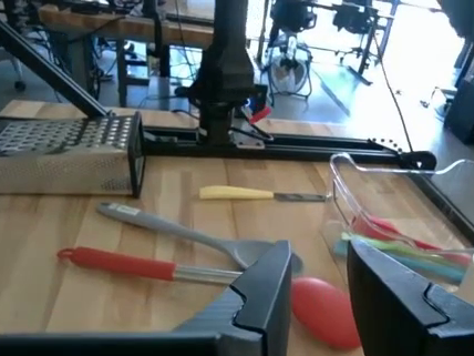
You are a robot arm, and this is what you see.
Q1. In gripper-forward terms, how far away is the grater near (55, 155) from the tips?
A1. Approx. 33.0 cm.

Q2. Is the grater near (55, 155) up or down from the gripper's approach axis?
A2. Down.

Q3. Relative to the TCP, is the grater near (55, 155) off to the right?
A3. No.

